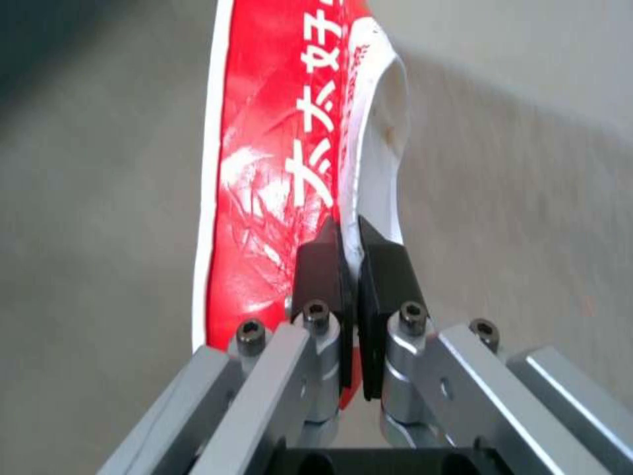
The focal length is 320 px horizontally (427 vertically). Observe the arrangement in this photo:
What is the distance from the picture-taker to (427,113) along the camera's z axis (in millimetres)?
674

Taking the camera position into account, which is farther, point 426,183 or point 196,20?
point 196,20

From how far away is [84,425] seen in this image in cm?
40.8

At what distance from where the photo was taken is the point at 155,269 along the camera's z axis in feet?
1.653

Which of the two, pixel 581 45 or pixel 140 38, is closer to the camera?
pixel 581 45

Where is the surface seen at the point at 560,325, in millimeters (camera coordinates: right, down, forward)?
(368, 98, 482)

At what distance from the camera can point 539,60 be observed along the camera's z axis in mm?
637

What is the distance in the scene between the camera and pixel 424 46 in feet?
2.398

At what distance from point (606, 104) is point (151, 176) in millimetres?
886

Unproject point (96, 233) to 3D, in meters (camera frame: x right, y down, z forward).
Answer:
(-0.367, -0.008, 0.530)

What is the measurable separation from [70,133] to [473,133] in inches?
31.49

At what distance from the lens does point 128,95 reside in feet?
2.202

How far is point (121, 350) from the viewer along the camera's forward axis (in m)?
0.449

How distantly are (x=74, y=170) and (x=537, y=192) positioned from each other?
85.4cm

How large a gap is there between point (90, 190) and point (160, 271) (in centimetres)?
19.7

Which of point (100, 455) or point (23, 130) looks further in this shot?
point (23, 130)

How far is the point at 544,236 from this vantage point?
54.9 cm
